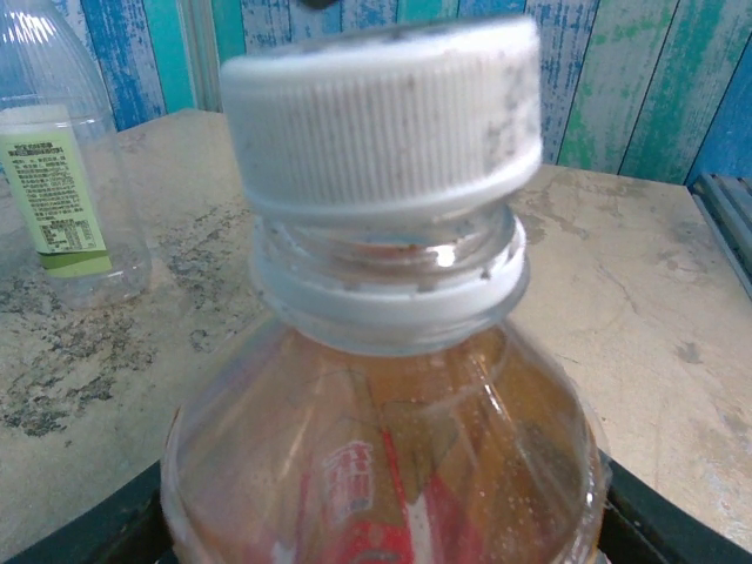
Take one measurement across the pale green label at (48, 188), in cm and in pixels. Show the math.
Actual size ≈ 8.7 cm
Endpoints: (32, 132), (73, 276)
Size in the image = √((73 − 32)² + (276 − 132)²) = 150 px
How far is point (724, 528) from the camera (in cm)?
20.0
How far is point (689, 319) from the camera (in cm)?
32.5
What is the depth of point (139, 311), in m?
0.302
